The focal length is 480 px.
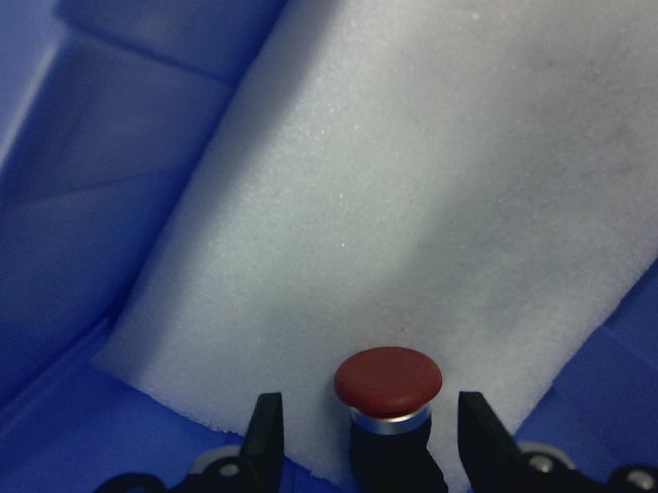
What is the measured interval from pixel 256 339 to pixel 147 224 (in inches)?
2.41

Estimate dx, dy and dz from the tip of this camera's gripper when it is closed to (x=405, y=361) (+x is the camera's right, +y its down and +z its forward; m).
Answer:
(0.015, -0.015, 0.017)

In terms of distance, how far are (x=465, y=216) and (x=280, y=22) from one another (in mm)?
95

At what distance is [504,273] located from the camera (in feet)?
0.607

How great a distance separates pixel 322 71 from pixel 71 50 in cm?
10.8

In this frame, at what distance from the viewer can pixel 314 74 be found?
0.165 m

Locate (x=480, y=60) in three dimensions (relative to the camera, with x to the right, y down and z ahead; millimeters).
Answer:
(52, -65, 165)

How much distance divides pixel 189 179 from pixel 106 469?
10.4cm

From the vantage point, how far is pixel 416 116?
169mm

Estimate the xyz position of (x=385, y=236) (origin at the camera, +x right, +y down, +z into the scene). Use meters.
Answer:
(0.020, -0.004, 0.180)

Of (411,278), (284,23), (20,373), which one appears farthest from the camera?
(411,278)

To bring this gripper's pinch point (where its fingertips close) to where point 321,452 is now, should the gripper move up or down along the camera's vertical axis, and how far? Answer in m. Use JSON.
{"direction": "down", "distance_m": 0.030}

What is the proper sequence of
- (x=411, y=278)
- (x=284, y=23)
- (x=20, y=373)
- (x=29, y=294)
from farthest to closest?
1. (x=411, y=278)
2. (x=284, y=23)
3. (x=20, y=373)
4. (x=29, y=294)

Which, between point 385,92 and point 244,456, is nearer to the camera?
point 244,456

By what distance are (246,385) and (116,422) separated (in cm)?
4.9

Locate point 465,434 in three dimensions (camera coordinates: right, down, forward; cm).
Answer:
(4.1, 5.8, 14.8)

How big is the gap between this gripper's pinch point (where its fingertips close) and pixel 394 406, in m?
0.010

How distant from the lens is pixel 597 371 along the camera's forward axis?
181 mm

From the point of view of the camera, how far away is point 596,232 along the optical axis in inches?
7.15

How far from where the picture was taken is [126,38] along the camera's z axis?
82 mm

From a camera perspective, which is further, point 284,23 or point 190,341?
point 190,341

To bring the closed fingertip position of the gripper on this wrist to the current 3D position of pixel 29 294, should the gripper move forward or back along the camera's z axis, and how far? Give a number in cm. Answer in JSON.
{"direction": "back", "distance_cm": 5.2}

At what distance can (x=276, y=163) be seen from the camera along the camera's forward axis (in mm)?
172

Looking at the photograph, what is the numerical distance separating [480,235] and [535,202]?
23 mm

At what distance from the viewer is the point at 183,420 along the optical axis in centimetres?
19.7

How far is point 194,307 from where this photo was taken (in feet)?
0.608
